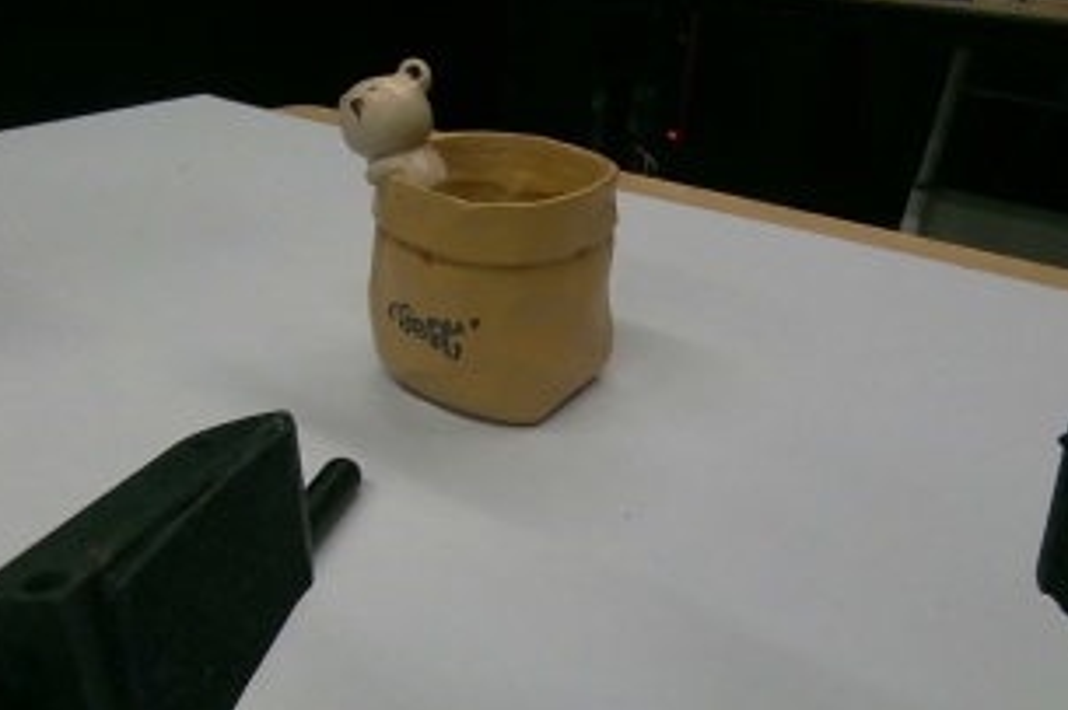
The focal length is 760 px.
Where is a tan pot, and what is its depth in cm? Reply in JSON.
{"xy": [488, 278], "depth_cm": 22.3}
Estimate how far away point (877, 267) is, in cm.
39.0
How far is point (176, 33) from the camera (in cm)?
113.9
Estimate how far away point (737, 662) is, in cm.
17.9
